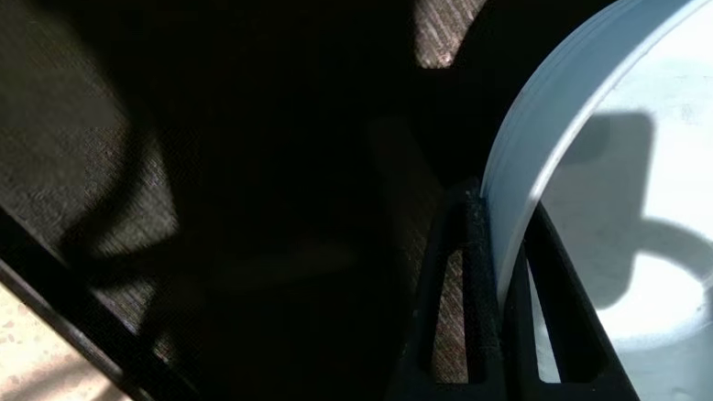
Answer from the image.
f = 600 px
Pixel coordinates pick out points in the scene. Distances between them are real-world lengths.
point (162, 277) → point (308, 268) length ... 39 millimeters
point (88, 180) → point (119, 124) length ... 17 millimeters
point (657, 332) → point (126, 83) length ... 171 millimeters
